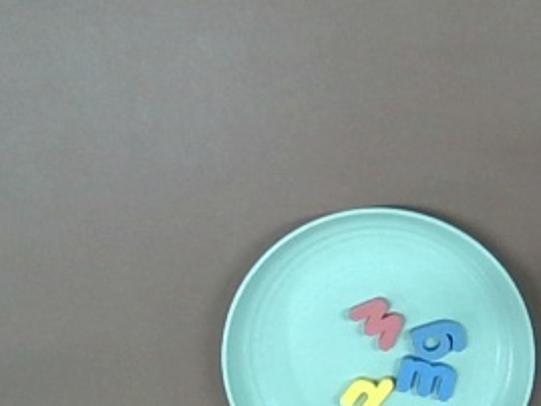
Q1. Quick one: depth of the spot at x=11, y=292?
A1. 22 inches or so.

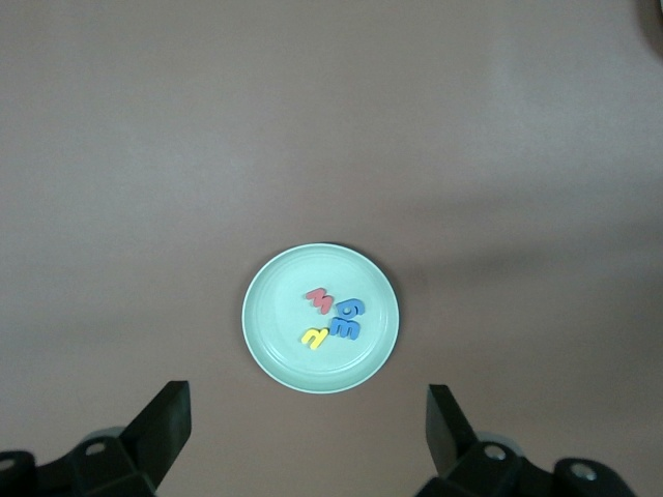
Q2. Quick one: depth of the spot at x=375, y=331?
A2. 21 inches or so.

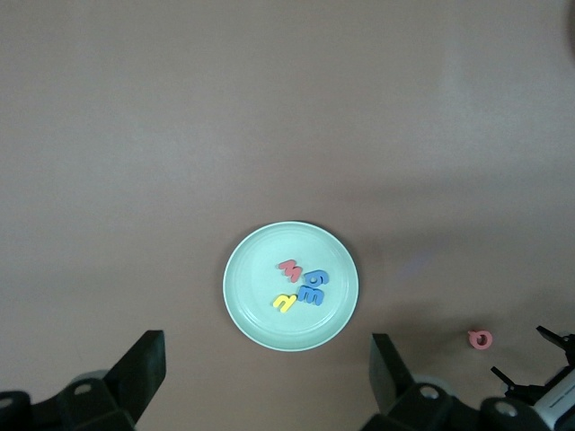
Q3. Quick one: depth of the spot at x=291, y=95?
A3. 20 inches or so.

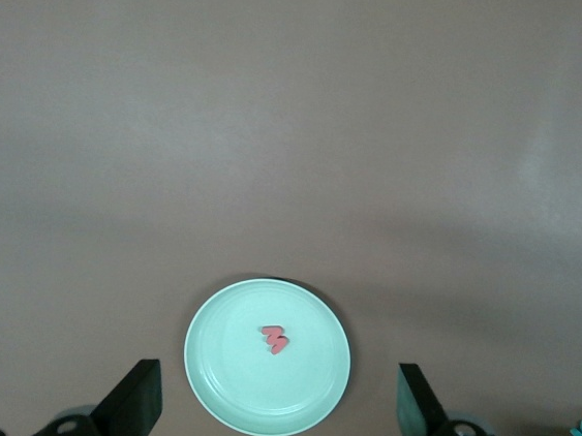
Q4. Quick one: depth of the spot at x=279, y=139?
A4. 19 inches or so.

